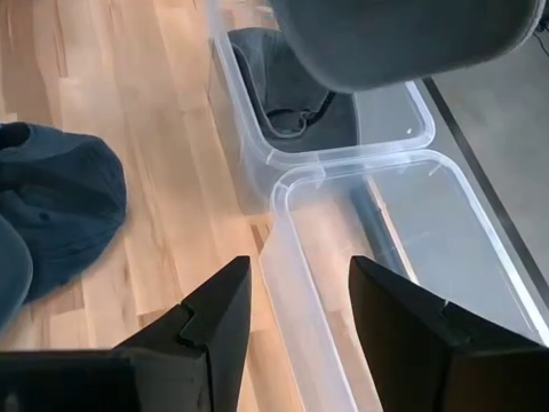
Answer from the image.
1. Looking at this photo, what's the depth of the spot at pixel (533, 185)? [mm] Leave out the unit.
1935
2. How far is the spot at pixel (533, 177) from me, looking through this camera? [mm] Leave out the unit.
1961
3. Let me know the depth of the spot at pixel (199, 254). [mm] Leave out the unit.
395
4. Determine the distance from the spot at pixel (301, 190) to the spot at pixel (189, 30). [mm] Leave out the unit.
361
